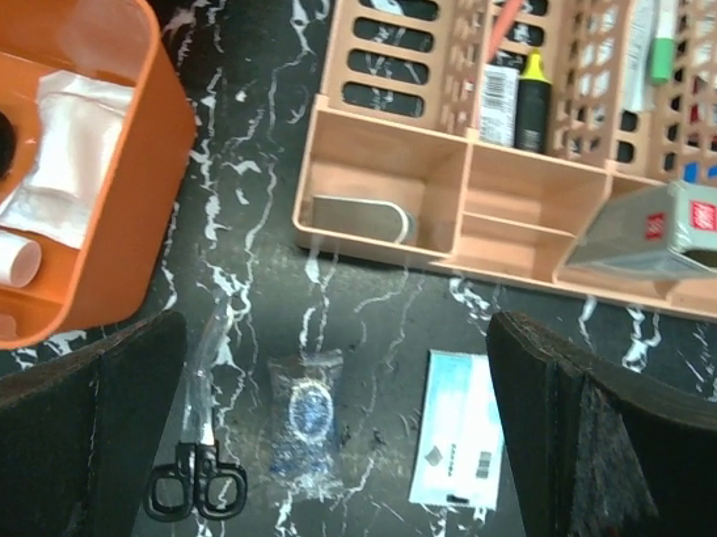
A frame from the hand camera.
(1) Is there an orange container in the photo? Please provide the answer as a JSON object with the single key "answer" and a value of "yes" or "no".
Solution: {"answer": "yes"}
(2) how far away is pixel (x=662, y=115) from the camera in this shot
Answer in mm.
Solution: 363 mm
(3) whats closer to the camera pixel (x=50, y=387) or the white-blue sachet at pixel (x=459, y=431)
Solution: pixel (x=50, y=387)
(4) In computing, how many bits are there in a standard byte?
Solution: Eight bits
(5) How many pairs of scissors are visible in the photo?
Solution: One pair
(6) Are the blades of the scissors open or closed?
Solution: Closed
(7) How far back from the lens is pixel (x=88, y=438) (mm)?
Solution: 94 mm
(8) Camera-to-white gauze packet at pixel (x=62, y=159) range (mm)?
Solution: 291 mm
